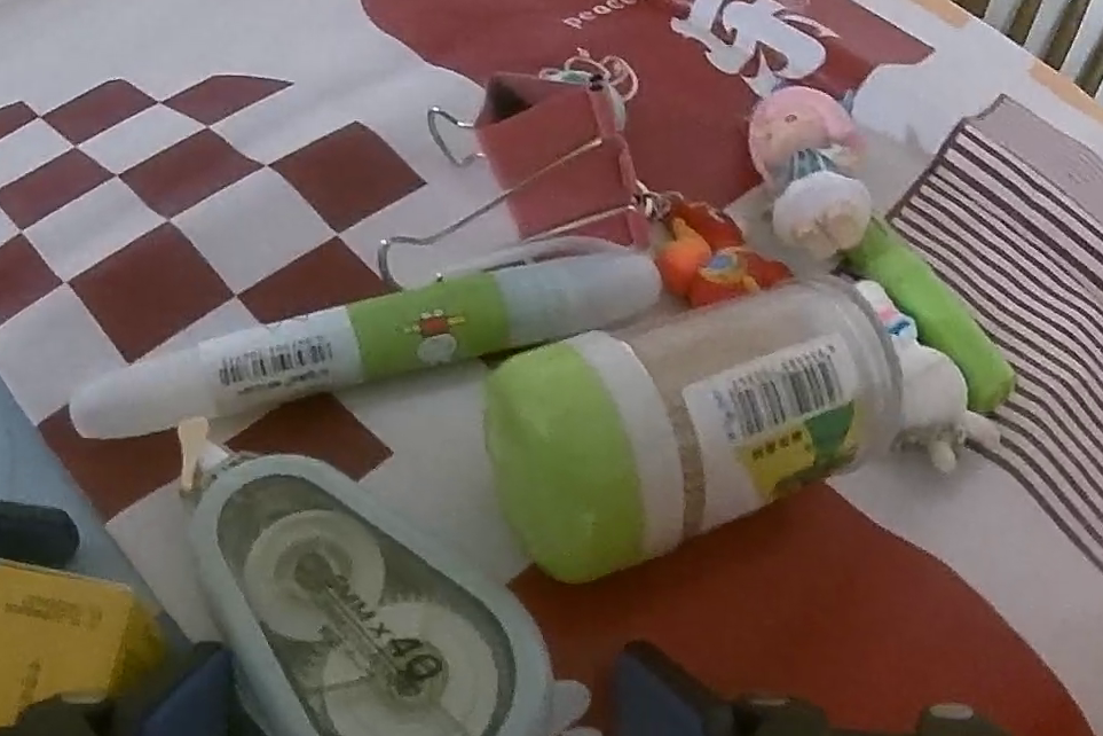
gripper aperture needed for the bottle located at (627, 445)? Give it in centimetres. 4.0 cm
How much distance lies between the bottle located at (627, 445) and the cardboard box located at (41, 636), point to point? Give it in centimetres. 10.8 cm
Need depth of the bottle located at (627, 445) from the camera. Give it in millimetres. 147 mm
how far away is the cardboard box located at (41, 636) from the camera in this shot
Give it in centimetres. 13.7 cm
